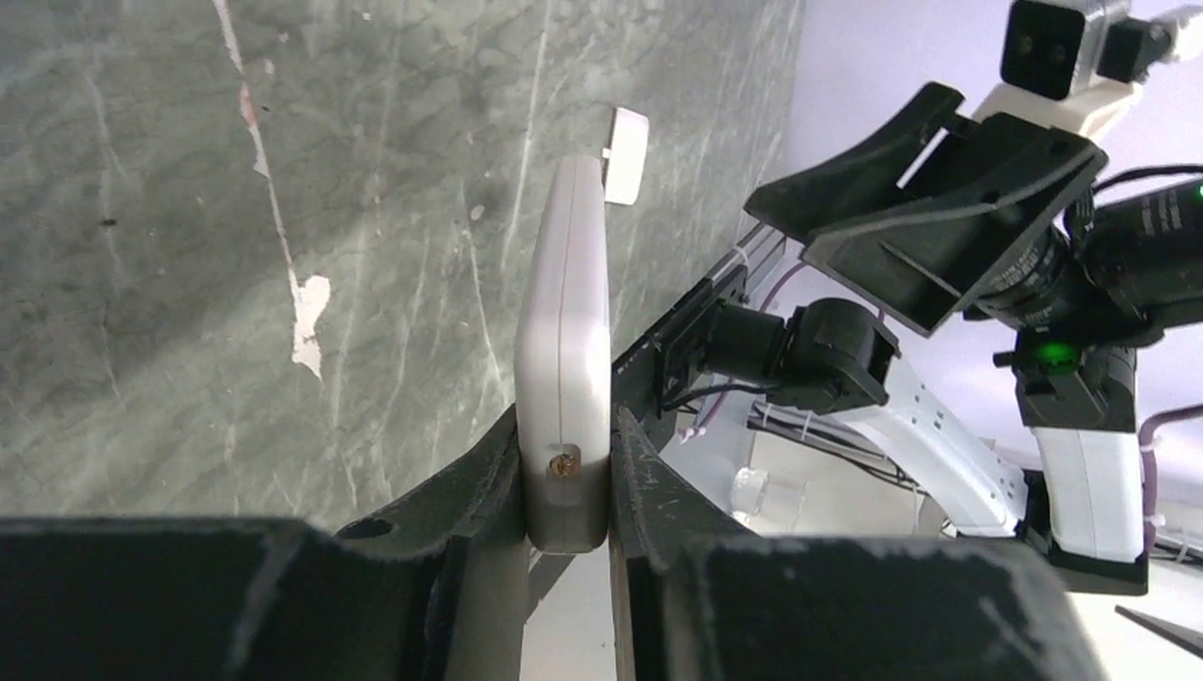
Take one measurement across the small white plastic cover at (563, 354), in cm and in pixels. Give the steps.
Real size ≈ 1.5 cm
Endpoints: (515, 354), (609, 354)
Size in pixels = 609 - 515 = 94 px
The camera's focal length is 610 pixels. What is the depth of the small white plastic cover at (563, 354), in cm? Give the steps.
Depth = focal length × real size / size in pixels = 610 × 1.5 / 94 = 9.7 cm
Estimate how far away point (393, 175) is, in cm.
20.3
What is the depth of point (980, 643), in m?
0.03
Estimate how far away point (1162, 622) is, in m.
0.74
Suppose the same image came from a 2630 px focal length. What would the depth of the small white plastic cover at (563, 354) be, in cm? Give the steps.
Depth = focal length × real size / size in pixels = 2630 × 1.5 / 94 = 42.0 cm
